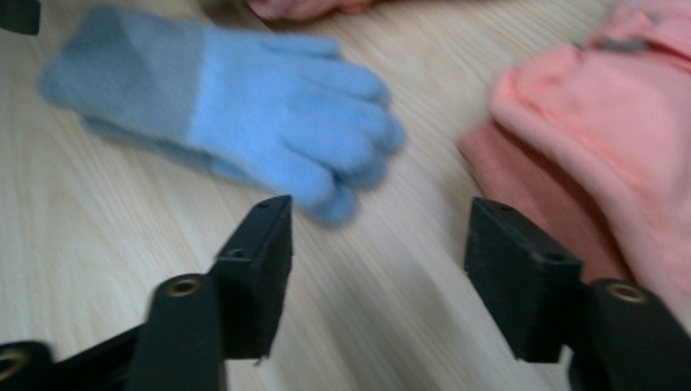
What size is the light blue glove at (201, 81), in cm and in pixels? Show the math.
Physical span ≈ 13.3 cm
Edges: (77, 33), (386, 154)
Span in the image = √((386 − 77)² + (154 − 33)²) = 332 px
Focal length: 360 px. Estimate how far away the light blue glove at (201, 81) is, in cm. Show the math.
Depth = focal length × physical span / span in the image = 360 × 13.3 / 332 = 14.4 cm
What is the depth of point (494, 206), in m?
0.092
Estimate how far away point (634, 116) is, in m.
0.096
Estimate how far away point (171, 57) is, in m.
0.138
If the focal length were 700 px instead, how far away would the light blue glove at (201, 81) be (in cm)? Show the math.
Depth = focal length × physical span / span in the image = 700 × 13.3 / 332 = 28.0 cm
